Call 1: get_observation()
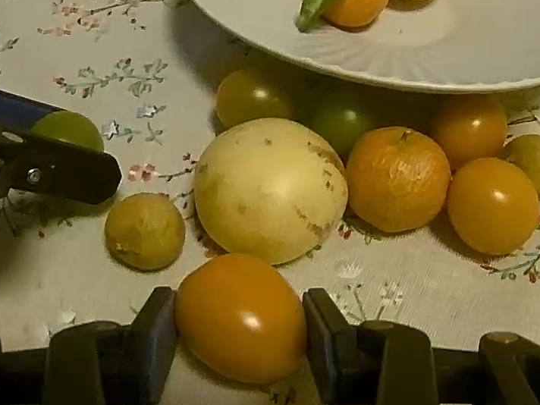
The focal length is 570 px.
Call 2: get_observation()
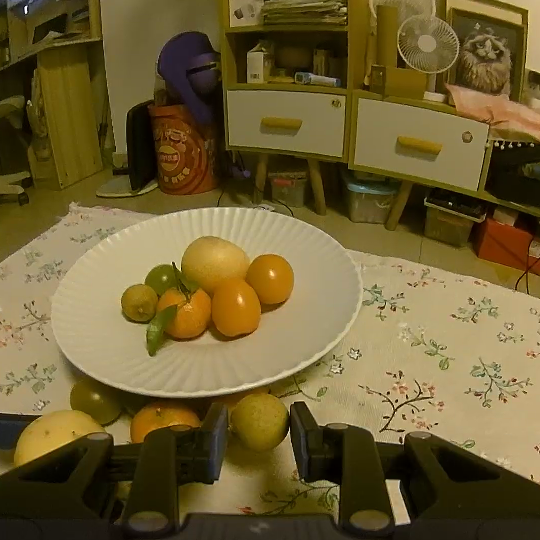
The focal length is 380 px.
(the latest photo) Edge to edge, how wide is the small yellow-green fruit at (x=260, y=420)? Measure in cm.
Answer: roughly 2.3 centimetres
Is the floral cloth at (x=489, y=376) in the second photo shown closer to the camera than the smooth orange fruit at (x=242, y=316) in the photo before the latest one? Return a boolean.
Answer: false
